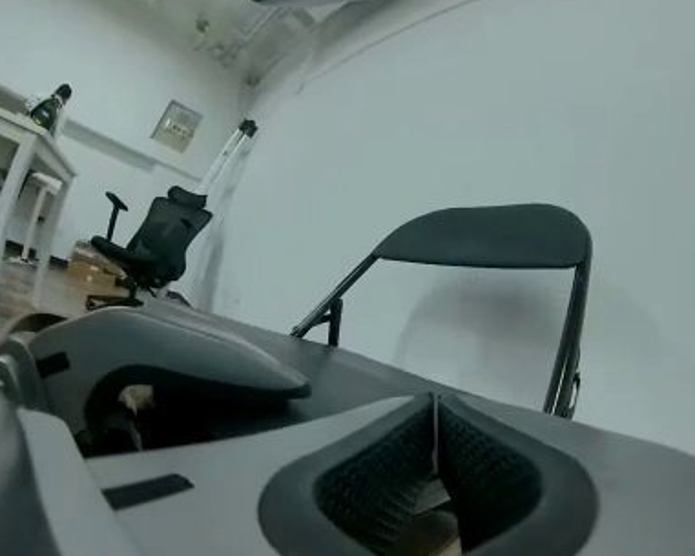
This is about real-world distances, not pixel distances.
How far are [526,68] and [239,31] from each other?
3.48m

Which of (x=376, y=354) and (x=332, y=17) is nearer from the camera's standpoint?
(x=376, y=354)

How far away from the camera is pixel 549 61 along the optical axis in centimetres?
57.9

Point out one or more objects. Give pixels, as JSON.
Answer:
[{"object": "black folding chair", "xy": [487, 239]}, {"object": "office chair", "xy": [165, 234]}]

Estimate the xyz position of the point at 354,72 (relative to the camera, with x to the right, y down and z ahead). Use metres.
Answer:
(-0.026, -1.262, 1.470)

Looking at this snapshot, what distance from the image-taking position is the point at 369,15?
65.39 inches

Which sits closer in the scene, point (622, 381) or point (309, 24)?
point (622, 381)

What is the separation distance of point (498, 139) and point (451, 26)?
2.800ft

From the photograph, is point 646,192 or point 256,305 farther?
point 256,305

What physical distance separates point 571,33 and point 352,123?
1.05 metres

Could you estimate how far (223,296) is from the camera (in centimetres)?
198.1

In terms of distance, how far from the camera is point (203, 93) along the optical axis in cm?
308.2

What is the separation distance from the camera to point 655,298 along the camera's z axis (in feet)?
1.10

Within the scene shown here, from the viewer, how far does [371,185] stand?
3.475ft

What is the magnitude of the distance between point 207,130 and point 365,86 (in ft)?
9.04

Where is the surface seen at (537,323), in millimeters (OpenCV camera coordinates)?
(422, 114, 523)

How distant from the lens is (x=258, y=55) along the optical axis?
9.623 ft

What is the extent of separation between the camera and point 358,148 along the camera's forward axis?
1.20 meters
